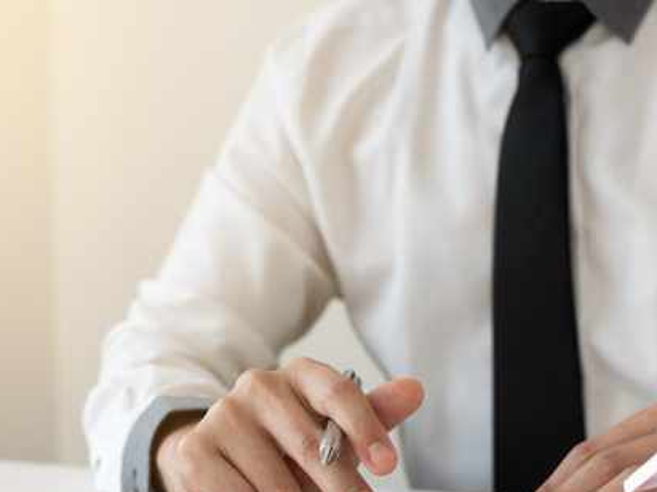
How much distance separates the camera from the point at (443,473)? Reply in plain English.
From where the picture was taken, the point at (443,473) is about 4.5ft away.
What is the depth value of the point at (470,79)? Reply in plain English.
Seen from the camera, the point at (470,79) lies at a depth of 4.4ft.
The silver pen and the shirt cuff at (147,448): which of them is farther from the lens? Reply in plain English.
Looking at the silver pen and the shirt cuff at (147,448), the one further back is the shirt cuff.
camera to the point at (573,157) distance pls
Reply in plain English.
The point at (573,157) has a depth from the camera of 4.2ft.
I want to know how far the point at (429,48) is from the camera. Reply in plain English.
The point at (429,48) lies at roughly 4.5ft from the camera.
